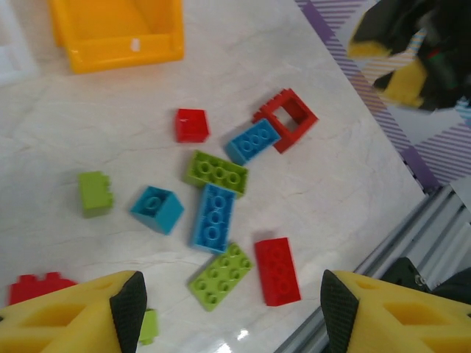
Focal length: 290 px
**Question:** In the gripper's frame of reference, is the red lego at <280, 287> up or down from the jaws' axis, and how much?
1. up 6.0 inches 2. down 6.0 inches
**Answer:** 2

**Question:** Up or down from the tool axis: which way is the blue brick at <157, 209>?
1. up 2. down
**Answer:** 2

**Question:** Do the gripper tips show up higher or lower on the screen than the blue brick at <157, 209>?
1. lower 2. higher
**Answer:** 1

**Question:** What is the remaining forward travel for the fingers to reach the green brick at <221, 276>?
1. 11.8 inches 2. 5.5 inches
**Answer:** 2

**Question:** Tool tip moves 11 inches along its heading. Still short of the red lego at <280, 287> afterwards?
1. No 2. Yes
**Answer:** 1

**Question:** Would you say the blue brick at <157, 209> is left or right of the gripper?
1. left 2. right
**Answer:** 1

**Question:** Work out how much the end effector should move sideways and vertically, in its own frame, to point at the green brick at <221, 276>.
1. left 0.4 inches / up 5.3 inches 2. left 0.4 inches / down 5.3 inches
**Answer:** 2

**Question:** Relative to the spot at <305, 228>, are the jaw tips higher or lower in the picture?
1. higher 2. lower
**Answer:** 2

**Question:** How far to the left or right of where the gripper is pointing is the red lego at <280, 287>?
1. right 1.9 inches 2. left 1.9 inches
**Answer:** 1

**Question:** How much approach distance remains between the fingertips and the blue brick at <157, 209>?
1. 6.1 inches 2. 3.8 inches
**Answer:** 1

